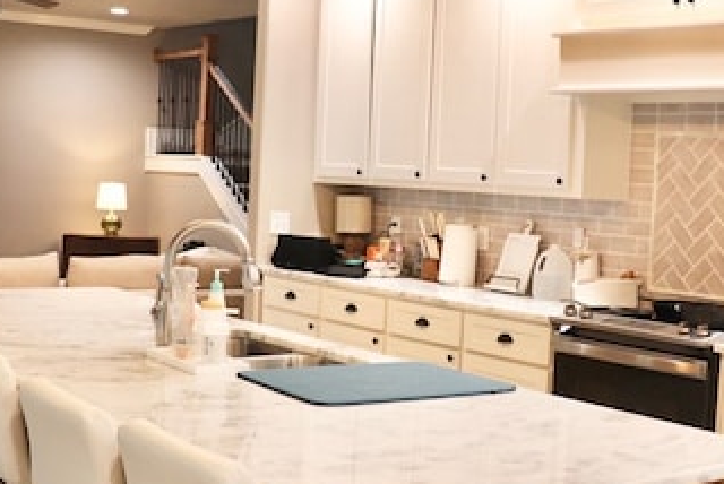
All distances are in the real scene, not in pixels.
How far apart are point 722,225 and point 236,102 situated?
6.13 meters

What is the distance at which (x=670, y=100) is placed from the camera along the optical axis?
4.98m

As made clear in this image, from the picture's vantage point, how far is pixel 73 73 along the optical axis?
11.6 m

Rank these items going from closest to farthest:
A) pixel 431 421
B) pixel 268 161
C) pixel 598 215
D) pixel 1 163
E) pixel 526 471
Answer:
pixel 526 471, pixel 431 421, pixel 598 215, pixel 268 161, pixel 1 163

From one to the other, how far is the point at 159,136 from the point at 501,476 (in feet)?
32.5

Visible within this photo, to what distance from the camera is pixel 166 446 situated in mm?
2144

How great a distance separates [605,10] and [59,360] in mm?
2715

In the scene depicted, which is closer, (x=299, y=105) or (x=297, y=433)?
(x=297, y=433)

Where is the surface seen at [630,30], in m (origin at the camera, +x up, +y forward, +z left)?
(0.84, 4.66, -1.06)

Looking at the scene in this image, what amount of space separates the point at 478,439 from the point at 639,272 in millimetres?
2933

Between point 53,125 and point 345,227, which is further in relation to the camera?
point 53,125

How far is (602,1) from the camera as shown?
481 centimetres

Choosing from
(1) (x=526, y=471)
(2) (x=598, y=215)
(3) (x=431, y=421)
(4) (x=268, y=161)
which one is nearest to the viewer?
(1) (x=526, y=471)

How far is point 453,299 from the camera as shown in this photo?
207 inches

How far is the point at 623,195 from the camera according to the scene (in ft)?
17.3

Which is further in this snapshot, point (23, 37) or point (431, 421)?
point (23, 37)

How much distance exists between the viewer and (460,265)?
5918 mm

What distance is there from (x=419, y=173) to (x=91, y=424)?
146 inches

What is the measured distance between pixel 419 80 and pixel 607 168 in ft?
3.90

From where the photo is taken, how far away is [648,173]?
518 centimetres

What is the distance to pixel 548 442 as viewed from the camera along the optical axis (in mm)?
2463

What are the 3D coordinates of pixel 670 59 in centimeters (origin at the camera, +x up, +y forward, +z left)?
(71, 458, -121)

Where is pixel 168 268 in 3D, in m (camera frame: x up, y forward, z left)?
(-0.07, 3.37, 0.55)
